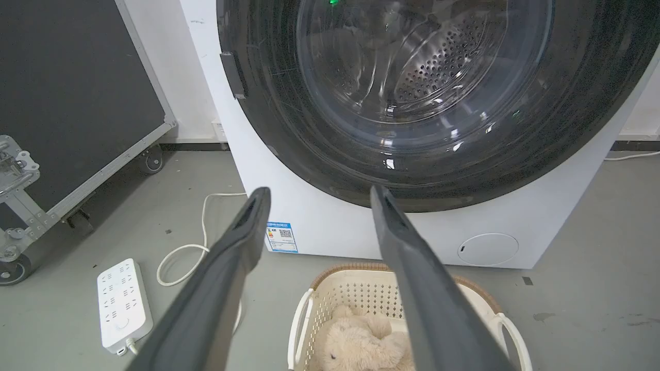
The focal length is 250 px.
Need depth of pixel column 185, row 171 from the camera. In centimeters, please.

107.1 centimeters.

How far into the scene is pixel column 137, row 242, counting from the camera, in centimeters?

76.5 centimeters.

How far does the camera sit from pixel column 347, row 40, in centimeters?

35.6 centimeters.

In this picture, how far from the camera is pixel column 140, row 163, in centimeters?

103.8 centimeters.

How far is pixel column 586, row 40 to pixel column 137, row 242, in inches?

42.1 inches.

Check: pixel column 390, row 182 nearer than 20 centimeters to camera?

No.

